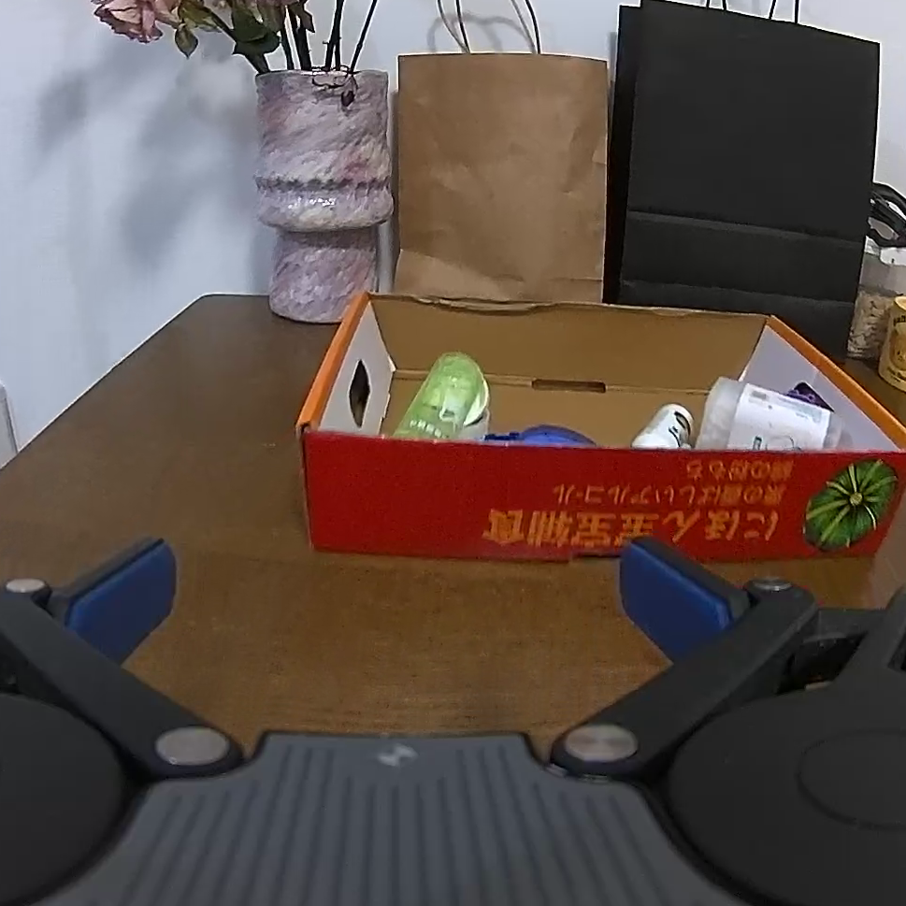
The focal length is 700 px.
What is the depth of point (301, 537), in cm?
35.5
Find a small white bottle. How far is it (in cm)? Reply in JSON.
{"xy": [665, 426], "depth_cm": 41.0}
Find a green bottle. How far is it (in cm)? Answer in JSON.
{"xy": [443, 398], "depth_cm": 38.9}
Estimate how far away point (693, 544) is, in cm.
32.5
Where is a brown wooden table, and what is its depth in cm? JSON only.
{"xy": [181, 422], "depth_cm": 47.3}
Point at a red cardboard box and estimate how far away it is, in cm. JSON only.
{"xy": [602, 501], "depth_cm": 31.5}
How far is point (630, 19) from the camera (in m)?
0.58
